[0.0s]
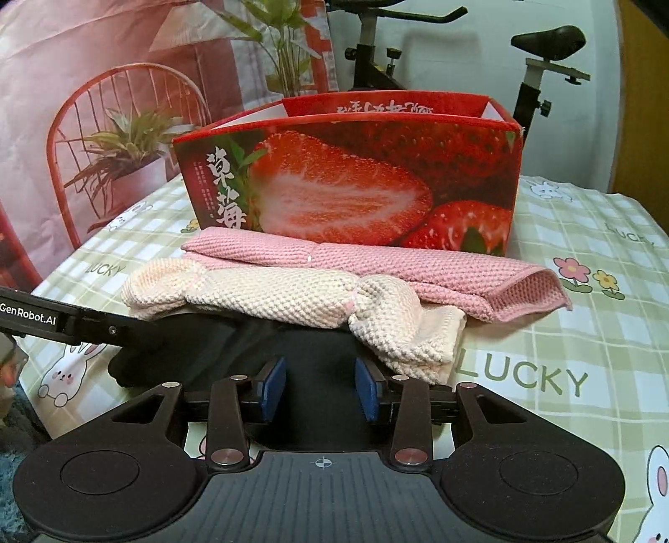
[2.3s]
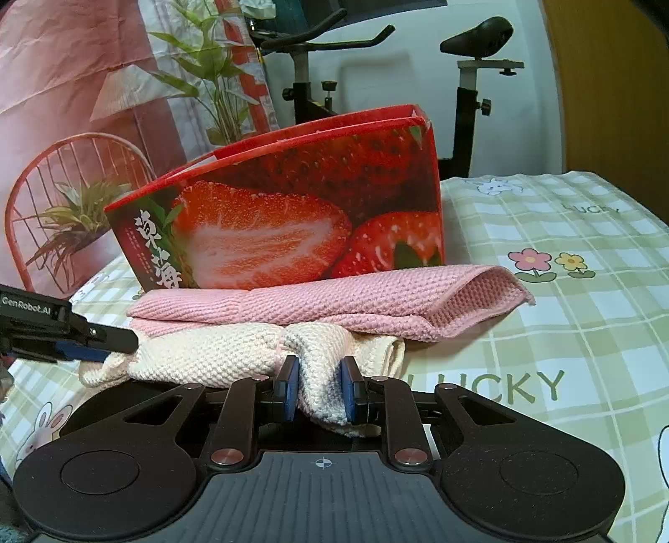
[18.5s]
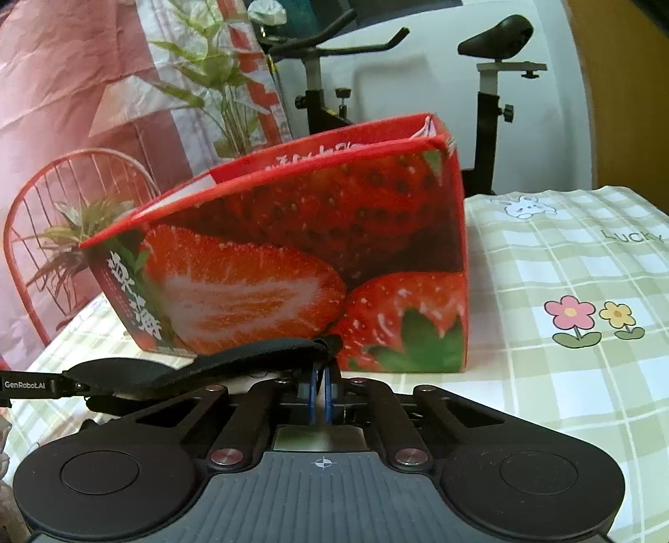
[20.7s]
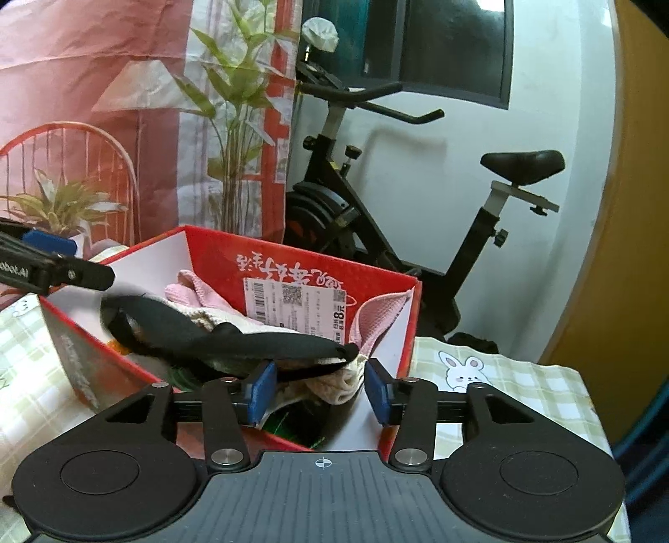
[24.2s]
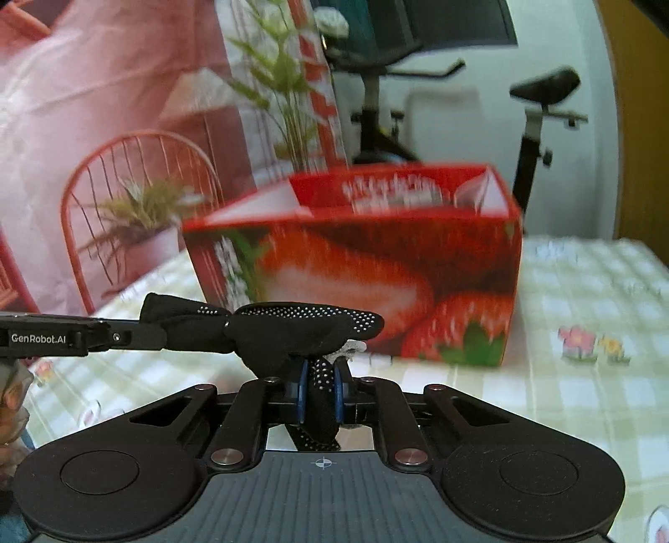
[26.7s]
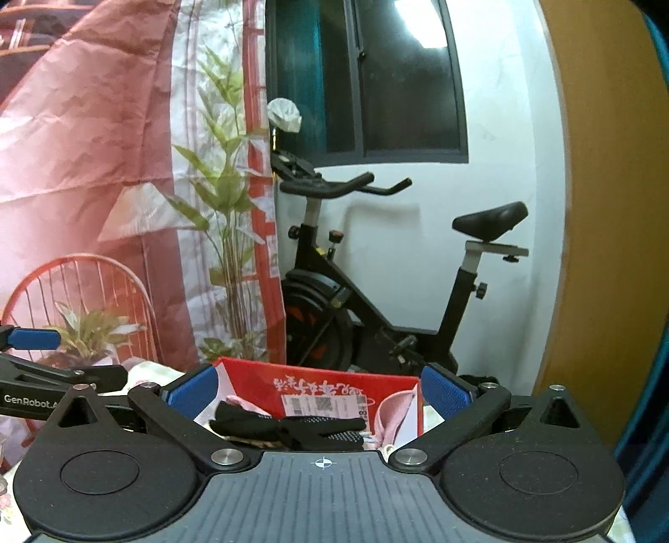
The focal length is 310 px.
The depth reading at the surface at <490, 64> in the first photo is 0.804 m.
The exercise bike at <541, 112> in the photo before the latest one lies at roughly 0.611 m from the camera.
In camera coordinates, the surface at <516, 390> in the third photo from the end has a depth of 0.346 m.
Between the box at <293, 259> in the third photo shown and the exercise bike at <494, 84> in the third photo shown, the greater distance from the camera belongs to the exercise bike.
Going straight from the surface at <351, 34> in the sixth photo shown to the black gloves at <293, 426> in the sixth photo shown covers 1.693 m.
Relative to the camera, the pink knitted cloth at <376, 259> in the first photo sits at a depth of 0.221 m.
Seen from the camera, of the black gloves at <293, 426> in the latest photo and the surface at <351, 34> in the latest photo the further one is the surface at <351, 34> in the latest photo.
